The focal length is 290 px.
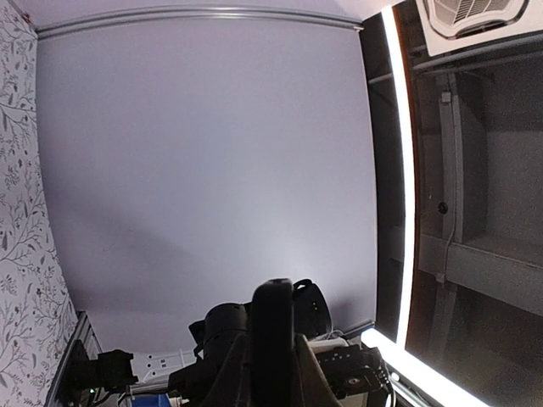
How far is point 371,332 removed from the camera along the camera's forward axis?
0.767 m

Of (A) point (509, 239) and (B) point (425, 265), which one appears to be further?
(B) point (425, 265)

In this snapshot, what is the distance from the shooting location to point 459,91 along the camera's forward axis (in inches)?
74.32

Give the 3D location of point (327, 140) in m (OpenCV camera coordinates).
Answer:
(0.168, -0.171, 0.813)

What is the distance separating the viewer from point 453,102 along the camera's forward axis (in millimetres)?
1942

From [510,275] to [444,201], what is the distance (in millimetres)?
893

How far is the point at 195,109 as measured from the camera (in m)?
0.672

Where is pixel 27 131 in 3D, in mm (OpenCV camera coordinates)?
(-503, -143, 447)

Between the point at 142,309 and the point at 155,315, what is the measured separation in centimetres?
4.1

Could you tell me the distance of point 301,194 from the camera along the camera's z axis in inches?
31.60

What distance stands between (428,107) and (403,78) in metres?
0.795

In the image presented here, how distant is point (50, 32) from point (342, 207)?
3.133ft

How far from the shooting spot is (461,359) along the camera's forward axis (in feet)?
7.830

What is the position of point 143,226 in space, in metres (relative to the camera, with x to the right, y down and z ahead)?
(-0.305, 0.066, 0.660)

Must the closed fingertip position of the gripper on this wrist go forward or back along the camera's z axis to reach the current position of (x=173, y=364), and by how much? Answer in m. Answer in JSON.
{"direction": "forward", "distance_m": 0.390}

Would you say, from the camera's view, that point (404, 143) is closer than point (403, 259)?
Yes

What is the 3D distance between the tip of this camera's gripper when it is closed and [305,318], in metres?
0.169

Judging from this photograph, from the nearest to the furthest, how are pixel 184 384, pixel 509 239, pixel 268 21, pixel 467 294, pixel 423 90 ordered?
pixel 184 384
pixel 268 21
pixel 509 239
pixel 467 294
pixel 423 90

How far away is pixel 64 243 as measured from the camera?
584 millimetres

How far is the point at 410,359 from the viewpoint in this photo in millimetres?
614

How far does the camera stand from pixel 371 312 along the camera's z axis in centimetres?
96.5

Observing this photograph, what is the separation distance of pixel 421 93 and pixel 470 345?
2.688 m

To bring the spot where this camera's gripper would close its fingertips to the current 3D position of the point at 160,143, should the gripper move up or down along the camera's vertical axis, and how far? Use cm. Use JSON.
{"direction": "up", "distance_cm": 18.6}

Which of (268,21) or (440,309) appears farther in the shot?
(440,309)

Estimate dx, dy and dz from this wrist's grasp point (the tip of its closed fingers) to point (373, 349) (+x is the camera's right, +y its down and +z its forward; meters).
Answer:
(0.070, 0.049, 0.074)

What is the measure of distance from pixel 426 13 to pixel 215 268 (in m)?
2.141

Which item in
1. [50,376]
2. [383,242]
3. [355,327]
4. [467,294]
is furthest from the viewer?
[383,242]
